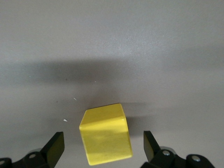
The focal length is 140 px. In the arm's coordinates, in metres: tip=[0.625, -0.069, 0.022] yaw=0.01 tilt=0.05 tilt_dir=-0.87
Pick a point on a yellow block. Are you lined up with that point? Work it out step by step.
Yellow block: at (105, 138)
Where the gripper would land: (104, 133)
Error right in the image ≈ 0.002 m
Error up in the image ≈ 0.004 m
Image right, in the arm's axes = (cos(yaw), sin(yaw)) = (cos(0.01), sin(0.01)) = (1.000, 0.010)
Image up, in the arm's axes = (-sin(yaw), cos(yaw)) = (-0.010, 1.000)
Move = error right × image right + error up × image up = 0.002 × (1.000, 0.010) + 0.004 × (-0.010, 1.000) = (0.002, 0.004) m
New position = tip + move = (0.625, -0.069) + (0.002, 0.004) = (0.627, -0.065) m
Length of the move = √(0.002² + 0.004²) = 0.004 m
Lined up (within 0.02 m)? 0.004 < 0.02, so yes
